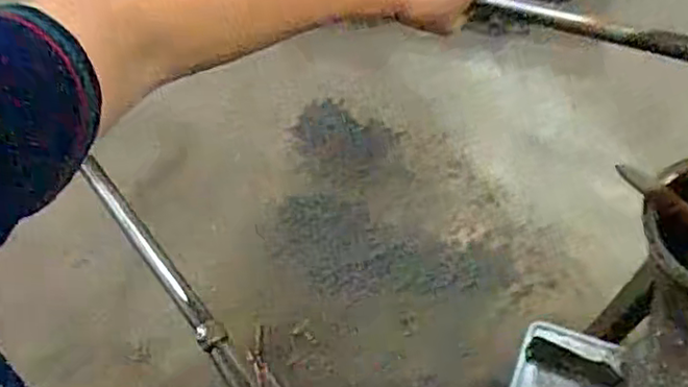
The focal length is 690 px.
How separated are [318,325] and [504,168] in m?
0.543

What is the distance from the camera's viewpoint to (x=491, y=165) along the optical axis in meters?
1.556

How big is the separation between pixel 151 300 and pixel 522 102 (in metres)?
0.869

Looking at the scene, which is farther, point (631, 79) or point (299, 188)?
point (299, 188)

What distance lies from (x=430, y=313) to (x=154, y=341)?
55.6 centimetres

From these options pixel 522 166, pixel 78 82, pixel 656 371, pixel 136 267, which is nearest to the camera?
pixel 78 82

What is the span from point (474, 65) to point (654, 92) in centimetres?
36.9

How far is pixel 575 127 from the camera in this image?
1459 millimetres

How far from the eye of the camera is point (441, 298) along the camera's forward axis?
4.813ft

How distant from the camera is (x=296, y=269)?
1.453 metres

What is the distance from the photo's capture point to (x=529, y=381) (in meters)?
0.650

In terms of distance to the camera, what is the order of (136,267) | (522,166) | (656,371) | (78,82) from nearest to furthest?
(78,82) → (656,371) → (136,267) → (522,166)

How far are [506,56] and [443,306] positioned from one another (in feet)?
1.793

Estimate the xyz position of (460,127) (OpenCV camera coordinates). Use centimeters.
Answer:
(26.4, -14.9, 156.7)

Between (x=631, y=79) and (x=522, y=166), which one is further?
(x=522, y=166)

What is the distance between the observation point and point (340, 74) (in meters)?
1.576

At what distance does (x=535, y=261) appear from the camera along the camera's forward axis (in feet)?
4.717

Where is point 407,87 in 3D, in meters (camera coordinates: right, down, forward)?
(0.143, -0.240, 1.564)

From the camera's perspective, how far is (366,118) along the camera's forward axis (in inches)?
62.55

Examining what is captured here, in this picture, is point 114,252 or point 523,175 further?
point 523,175

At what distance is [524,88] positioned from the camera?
58.47 inches

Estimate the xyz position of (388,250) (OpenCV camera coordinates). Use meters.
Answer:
(0.091, 0.118, 1.421)

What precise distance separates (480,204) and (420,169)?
158 millimetres
